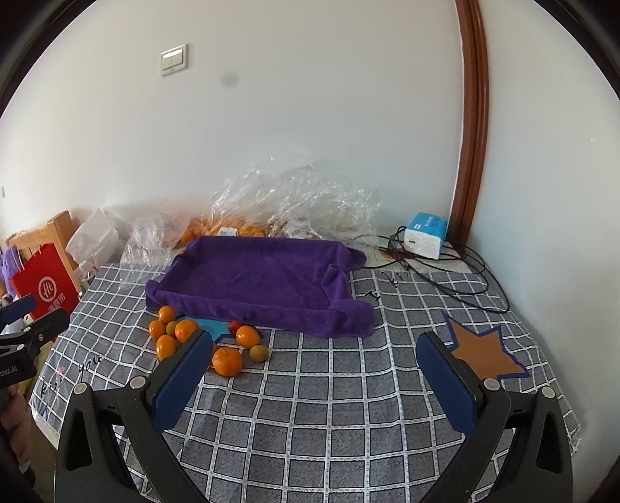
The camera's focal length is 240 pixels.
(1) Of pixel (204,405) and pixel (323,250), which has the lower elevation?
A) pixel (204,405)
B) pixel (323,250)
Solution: A
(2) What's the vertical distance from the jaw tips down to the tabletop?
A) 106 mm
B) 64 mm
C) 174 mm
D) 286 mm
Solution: C
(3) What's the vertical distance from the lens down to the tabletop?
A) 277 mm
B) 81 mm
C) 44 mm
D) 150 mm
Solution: A
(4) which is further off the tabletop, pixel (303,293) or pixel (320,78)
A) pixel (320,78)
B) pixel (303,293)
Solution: A
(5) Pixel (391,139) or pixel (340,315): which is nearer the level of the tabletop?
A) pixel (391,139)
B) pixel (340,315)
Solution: B
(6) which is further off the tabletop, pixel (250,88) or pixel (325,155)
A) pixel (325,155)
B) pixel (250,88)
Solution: B
